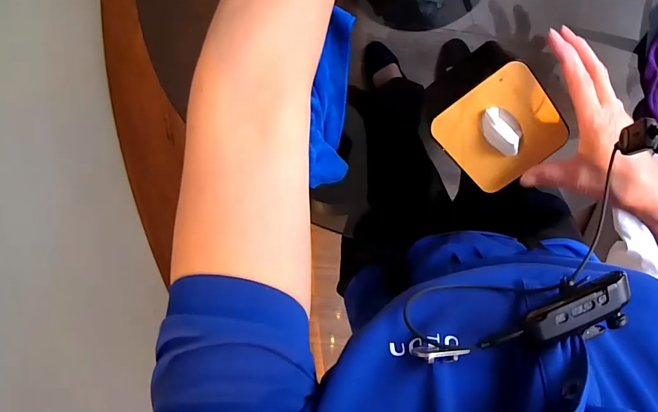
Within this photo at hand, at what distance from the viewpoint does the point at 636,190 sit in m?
0.234

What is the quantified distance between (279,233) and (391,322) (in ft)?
0.276

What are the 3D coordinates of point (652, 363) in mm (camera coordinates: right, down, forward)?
(165, 94, 144)

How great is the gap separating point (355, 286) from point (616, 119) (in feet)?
1.187

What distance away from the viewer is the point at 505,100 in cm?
30.6

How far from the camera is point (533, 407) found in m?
0.140

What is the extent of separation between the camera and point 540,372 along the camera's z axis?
0.151 metres

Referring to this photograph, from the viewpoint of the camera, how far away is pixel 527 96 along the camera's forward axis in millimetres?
300

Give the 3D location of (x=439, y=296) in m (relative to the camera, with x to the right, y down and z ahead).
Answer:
(0.065, 0.056, 0.226)

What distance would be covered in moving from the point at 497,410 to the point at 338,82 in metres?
0.343

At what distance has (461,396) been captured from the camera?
0.530 ft

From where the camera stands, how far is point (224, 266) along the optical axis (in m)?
0.163

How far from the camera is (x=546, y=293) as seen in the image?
0.212m

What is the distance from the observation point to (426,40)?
101.8 cm

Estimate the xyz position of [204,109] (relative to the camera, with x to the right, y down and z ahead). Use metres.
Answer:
(-0.066, -0.047, 0.190)
